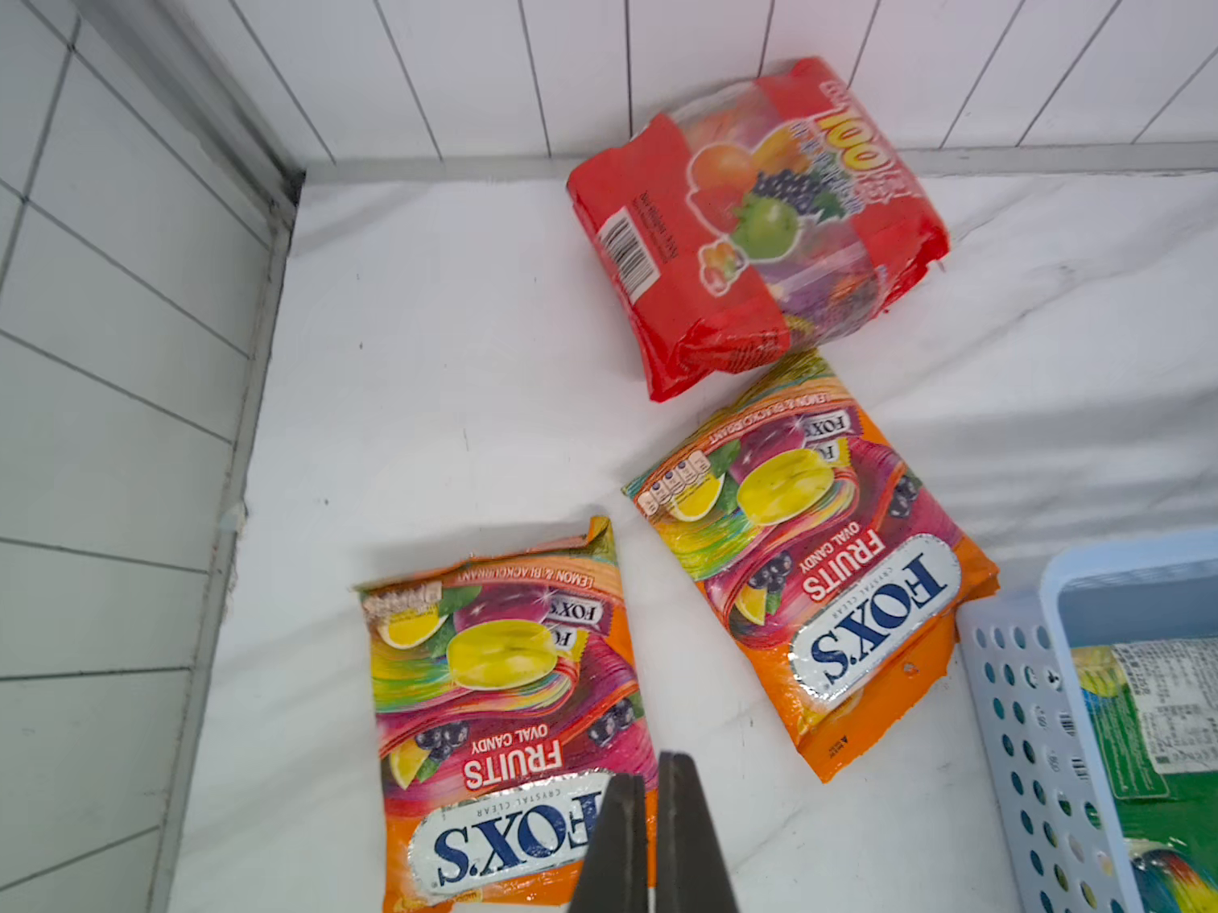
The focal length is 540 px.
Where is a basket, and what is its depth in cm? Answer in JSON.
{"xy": [1080, 887], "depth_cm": 20.5}
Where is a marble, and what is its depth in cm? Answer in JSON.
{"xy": [1112, 377], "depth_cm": 30.6}
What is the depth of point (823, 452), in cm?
27.3
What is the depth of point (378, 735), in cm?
24.7
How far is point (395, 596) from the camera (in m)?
0.263
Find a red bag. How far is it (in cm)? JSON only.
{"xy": [764, 226], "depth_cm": 26.6}
